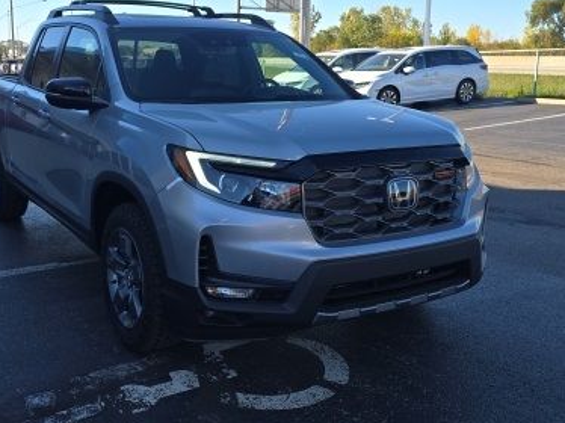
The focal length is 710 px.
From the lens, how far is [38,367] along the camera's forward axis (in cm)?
384

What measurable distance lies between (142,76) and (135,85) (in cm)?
13

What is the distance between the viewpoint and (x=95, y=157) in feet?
13.5

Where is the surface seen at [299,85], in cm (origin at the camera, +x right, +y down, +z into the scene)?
(12, -86, 484)

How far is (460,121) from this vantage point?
56.2 ft

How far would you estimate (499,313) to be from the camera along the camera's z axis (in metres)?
4.85

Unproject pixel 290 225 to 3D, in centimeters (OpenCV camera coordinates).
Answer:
(3, 6, 327)

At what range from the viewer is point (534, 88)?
76.4 feet

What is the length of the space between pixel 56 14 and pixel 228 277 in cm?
341

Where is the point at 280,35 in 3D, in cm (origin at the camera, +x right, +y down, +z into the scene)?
(-2, -134, 534)

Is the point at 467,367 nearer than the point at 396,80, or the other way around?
the point at 467,367

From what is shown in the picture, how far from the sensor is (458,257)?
373 centimetres

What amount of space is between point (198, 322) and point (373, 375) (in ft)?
3.56

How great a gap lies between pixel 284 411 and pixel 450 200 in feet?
4.53

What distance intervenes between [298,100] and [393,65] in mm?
16108

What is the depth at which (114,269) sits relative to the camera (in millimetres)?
4071

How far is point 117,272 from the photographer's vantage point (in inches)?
160

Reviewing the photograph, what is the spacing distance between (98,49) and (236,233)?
1.98m

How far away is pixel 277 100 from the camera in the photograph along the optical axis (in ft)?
14.7

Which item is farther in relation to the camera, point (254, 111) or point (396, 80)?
point (396, 80)

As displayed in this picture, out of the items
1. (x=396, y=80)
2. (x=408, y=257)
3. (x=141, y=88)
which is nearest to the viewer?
(x=408, y=257)

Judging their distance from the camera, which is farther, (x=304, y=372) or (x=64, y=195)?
(x=64, y=195)

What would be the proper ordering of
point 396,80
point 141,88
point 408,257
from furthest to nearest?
point 396,80 → point 141,88 → point 408,257
